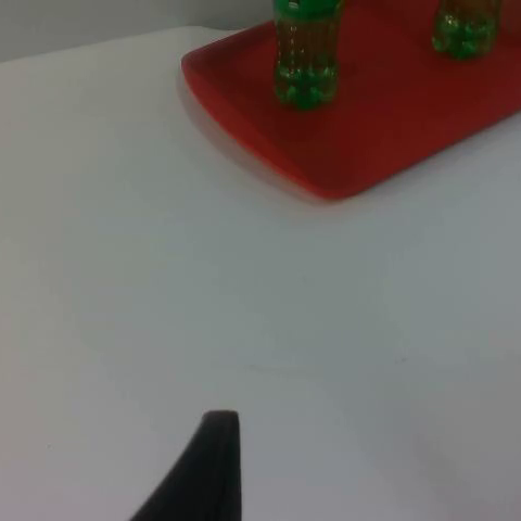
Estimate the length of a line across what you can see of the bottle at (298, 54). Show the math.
Physical size ≈ 5.3 cm
Opposite edges: (277, 54), (335, 54)
Apparent size = 335 - 277 = 58 px
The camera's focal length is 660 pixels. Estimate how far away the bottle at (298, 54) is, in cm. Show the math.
Distance = focal length * physical size / apparent size = 660 * 5.3 / 58 = 60.3 cm
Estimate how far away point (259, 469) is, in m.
0.414
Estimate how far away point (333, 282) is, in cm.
50.8
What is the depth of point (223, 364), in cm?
46.3
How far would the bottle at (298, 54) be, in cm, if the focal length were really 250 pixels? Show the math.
Distance = focal length * physical size / apparent size = 250 * 5.3 / 58 = 22.8 cm
